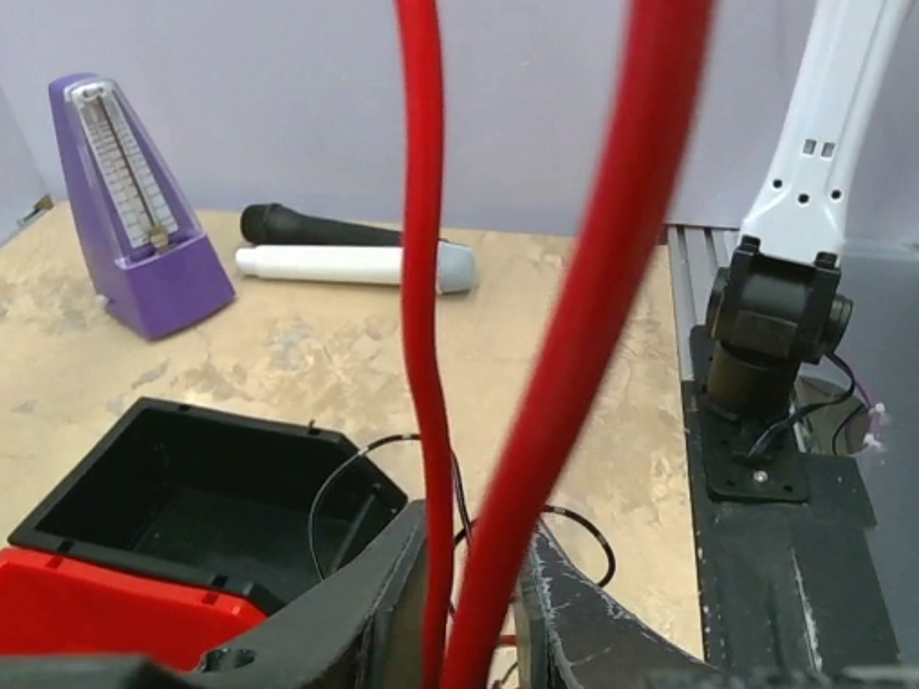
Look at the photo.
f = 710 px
* **distance, fingertips to the black bin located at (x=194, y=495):** 40 cm
